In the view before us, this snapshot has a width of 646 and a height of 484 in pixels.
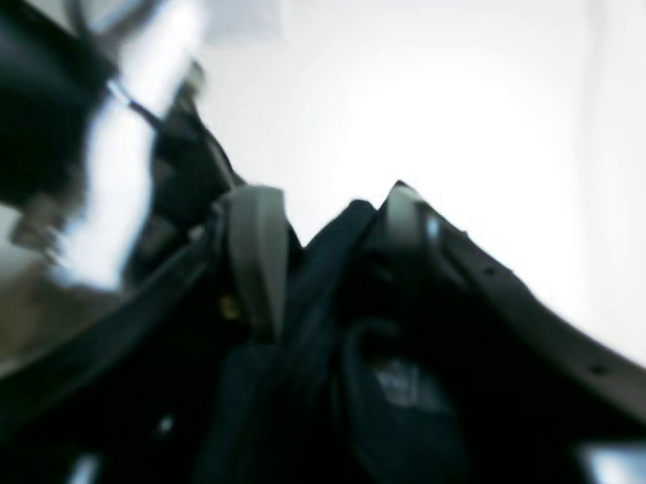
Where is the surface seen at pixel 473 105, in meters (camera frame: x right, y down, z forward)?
(0.119, -0.108, 0.286)

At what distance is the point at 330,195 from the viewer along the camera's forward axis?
0.24m

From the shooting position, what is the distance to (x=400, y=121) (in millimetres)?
275

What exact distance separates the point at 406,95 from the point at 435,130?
4.0 centimetres

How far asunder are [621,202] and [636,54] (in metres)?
0.18

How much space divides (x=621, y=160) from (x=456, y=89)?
0.13m

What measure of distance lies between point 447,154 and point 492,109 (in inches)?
2.54

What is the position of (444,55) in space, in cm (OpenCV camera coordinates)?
(10.5, -16.1, 31.4)

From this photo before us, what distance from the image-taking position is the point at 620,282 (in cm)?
21.6

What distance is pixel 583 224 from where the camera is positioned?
9.27 inches

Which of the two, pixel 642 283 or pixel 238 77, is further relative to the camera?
pixel 238 77

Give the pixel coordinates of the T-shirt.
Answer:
[334,263]

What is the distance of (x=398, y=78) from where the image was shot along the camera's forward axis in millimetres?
298

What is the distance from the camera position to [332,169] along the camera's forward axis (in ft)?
0.82

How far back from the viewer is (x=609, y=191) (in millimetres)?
249

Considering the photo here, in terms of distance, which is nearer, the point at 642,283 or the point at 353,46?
the point at 642,283

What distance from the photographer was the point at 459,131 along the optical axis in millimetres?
272
